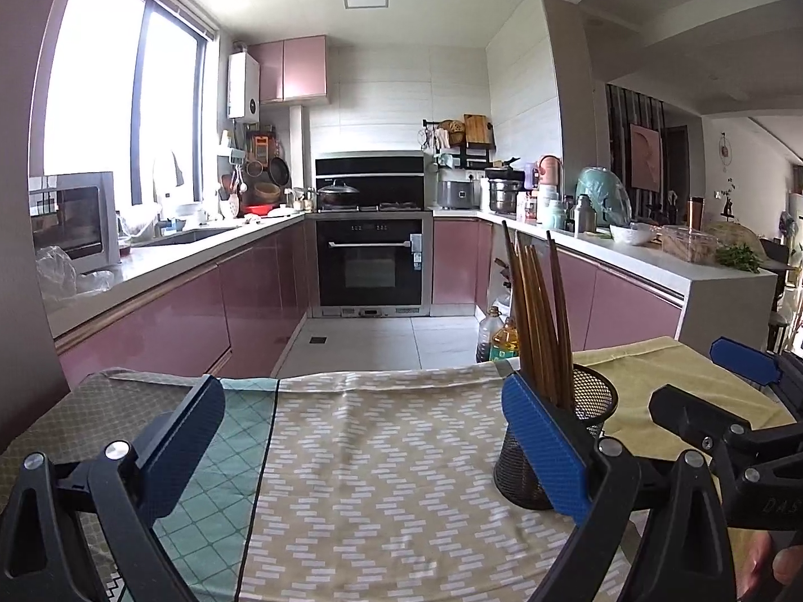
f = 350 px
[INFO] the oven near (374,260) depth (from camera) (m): 2.47
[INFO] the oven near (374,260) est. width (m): 0.83
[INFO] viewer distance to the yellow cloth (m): 0.37
